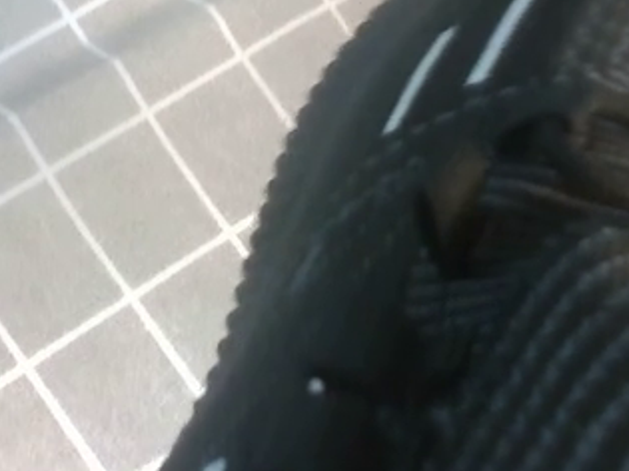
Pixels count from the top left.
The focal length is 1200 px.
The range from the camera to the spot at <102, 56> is 405 millimeters.
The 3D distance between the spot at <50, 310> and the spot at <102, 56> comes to 90 millimeters.
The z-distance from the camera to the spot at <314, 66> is 420 millimeters.
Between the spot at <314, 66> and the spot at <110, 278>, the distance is 105 millimeters.
